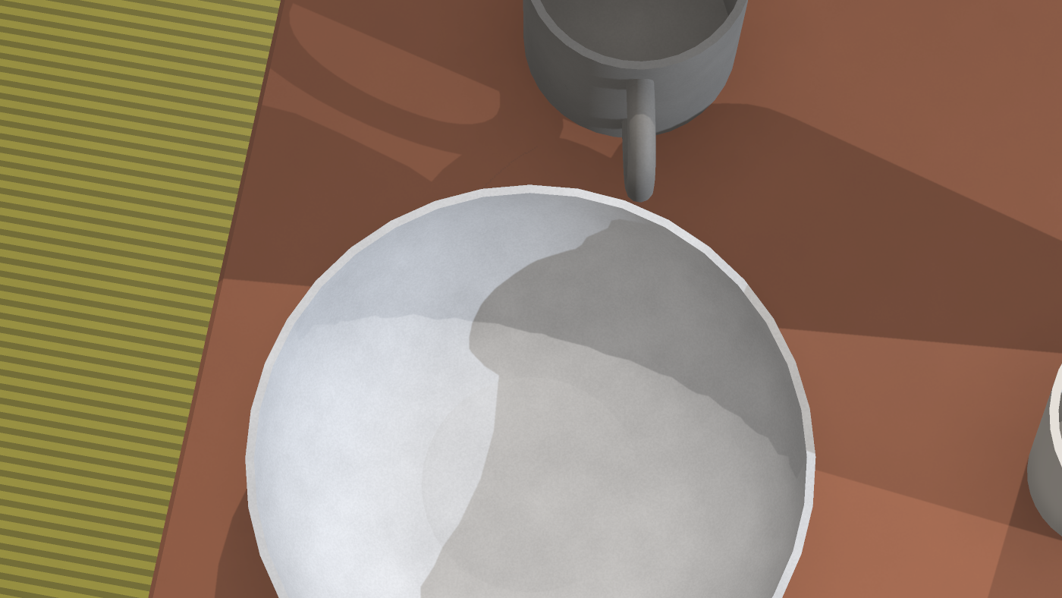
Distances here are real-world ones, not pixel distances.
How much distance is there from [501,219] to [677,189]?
0.260ft

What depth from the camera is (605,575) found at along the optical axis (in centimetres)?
88.5

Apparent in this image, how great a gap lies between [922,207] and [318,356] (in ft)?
0.765

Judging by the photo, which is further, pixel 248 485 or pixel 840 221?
pixel 840 221

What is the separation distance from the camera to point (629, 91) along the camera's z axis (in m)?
0.867

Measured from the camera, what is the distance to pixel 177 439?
1.727 m

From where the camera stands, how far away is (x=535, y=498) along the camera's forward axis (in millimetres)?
893

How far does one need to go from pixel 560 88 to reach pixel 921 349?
164 millimetres

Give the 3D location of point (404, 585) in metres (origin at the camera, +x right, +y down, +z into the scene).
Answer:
(-0.045, 0.102, 0.881)

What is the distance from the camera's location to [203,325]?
1.747 metres

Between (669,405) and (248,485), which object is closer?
(248,485)

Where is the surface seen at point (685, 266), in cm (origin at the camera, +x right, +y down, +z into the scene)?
(5.5, -1.1, 87.8)

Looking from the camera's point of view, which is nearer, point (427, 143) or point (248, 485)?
point (248, 485)

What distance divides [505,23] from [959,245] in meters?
0.191

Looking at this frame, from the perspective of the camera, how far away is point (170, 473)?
1.720 m

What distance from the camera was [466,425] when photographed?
0.900m

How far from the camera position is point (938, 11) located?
3.097 feet

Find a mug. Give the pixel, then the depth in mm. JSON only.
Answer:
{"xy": [632, 84], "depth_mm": 867}
